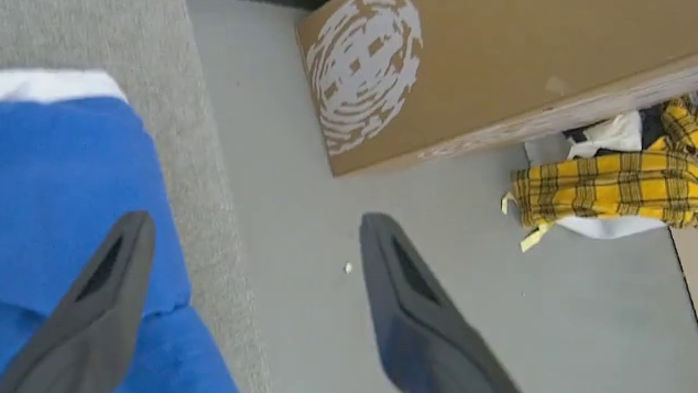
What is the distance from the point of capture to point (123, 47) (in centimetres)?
21.7

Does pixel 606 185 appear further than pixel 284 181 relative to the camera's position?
Yes

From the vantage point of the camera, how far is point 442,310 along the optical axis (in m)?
0.085

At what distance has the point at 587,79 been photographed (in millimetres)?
566

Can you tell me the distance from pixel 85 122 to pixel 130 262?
12.2 centimetres

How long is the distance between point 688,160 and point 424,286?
0.999 meters

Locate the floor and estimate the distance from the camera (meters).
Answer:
(326, 379), 0.717 meters

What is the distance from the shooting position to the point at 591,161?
100.5 centimetres

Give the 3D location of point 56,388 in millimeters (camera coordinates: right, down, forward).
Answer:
(-38, 25, 68)

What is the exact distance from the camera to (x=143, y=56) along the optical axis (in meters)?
0.224

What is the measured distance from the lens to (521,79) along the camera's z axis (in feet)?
1.999

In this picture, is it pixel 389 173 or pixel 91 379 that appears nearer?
pixel 91 379

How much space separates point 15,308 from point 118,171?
0.060 meters

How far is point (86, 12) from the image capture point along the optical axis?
0.207 m

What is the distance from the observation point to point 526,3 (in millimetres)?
589

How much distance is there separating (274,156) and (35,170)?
59.3cm

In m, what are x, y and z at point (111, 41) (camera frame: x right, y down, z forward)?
(-0.099, -0.065, 0.213)

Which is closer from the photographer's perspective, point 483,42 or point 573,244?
point 483,42
